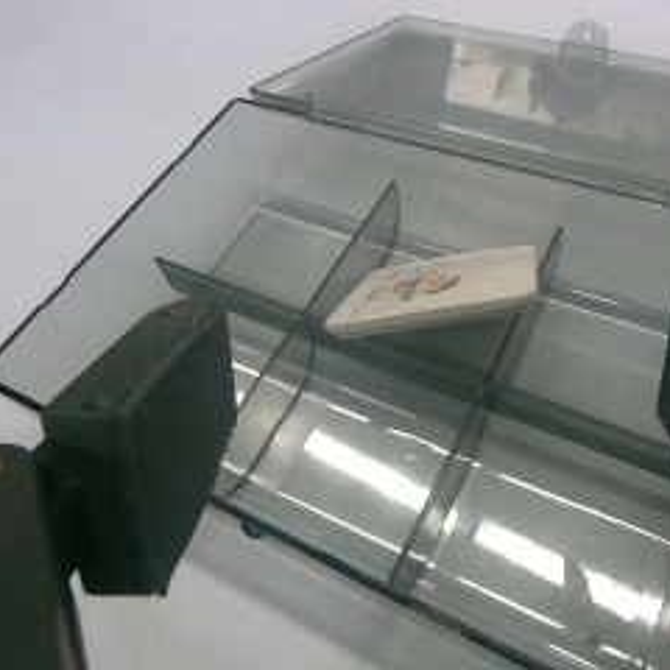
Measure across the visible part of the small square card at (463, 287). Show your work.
True size: about 5.6 cm
Edges: (338, 307), (534, 276)
Size in the image = sqrt((534 - 338)^2 + (307 - 276)^2) = 198 px
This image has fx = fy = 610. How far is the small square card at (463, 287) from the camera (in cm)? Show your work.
Depth = focal length * true size / size in the image = 610 * 5.6 / 198 = 17.3 cm
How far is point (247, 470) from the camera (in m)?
0.180
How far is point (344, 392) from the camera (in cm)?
19.1
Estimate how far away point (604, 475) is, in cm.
16.8
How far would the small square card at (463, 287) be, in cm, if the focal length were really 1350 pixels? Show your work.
Depth = focal length * true size / size in the image = 1350 * 5.6 / 198 = 38.2 cm
